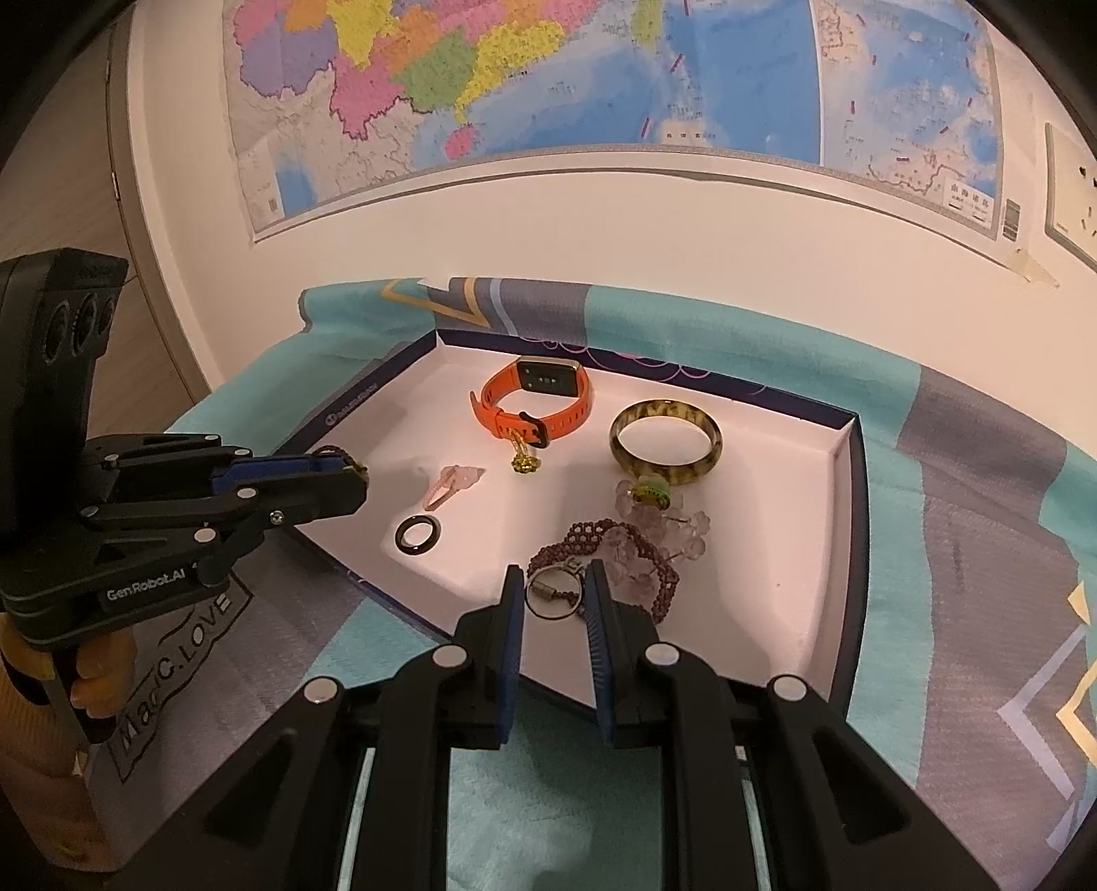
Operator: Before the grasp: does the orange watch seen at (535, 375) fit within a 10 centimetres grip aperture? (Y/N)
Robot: Y
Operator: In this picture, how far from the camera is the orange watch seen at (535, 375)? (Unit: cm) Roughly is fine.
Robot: I'd say 26 centimetres.
